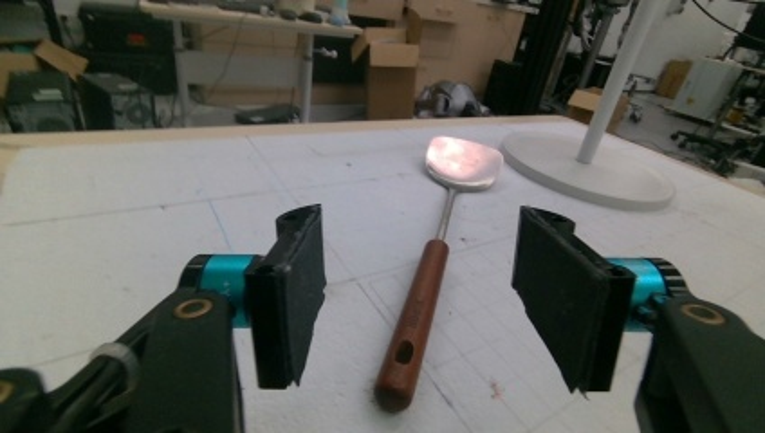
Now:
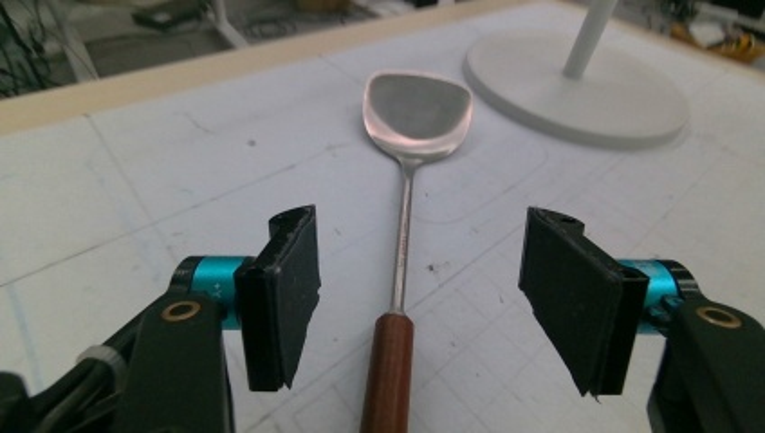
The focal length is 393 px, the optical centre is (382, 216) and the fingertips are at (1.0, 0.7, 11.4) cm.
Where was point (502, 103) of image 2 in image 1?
[526, 169]
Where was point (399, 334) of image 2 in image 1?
[435, 263]
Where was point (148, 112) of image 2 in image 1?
[283, 141]
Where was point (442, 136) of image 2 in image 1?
[479, 175]
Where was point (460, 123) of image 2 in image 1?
[493, 170]
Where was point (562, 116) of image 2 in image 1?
[570, 180]
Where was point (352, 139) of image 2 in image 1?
[416, 172]
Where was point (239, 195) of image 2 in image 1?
[339, 187]
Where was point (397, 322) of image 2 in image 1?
[437, 248]
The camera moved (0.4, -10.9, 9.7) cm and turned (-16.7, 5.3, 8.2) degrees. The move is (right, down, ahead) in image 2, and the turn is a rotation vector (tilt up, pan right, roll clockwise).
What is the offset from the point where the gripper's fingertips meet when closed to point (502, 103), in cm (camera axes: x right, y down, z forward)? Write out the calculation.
Match in image 1: (526, 169)
Lens distortion: small
With the camera's turn undone = (526, 169) rotated by (16.7, -5.3, -8.2) degrees = (480, 29)
Disparity in y = 29 − 103 = -74 px
Pixels from centre = 29 − 216 = -187 px
Depth = (focal length × move down − pixels from centre × move ahead) / disparity = (393 × (-10.9) − (-187) × 9.7) / (-74) = (-4283.7 − (-1813.9)) / (-74) = -2469.8 / (-74) = 33.4 cm
Right of the camera = (x − centre x) × depth / focal length = (502 − 382) × 33.4 / 393 = 10.2 cm
Down from the camera = (y − centre y) × depth / focal length = (103 − 216) × 33.4 / 393 = -9.6 cm
From the fingertips = (right, down, depth) − fingertips = (10.2, -9.6, 33.4) − (1.0, 0.7, 11.4) = (9.2, -10.3, 22.0) cm
Is that point where the fingertips would close? no
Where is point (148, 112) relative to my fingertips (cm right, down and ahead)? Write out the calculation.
Match in image 1: (283, 141)
Lens distortion: small
With the camera's turn undone = (283, 141) rotated by (16.7, -5.3, -8.2) degrees = (211, 28)
Disparity in y = 28 − 112 = -84 px
Pixels from centre = 28 − 216 = -188 px
Depth = (focal length × move down − pixels from centre × move ahead) / disparity = (393 × (-10.9) − (-188) × 9.7) / (-84) = (-4283.7 − (-1823.6)) / (-84) = -2460.1 / (-84) = 29.3 cm
Right of the camera ≈ -17.6 cm
Down from the camera ≈ -7.8 cm
From the fingertips = (right, down, depth) − fingertips = (-17.6, -7.8, 29.3) − (1.0, 0.7, 11.4) = (-18.6, -8.5, 17.9) cm
Is that point where the fingertips would close? no
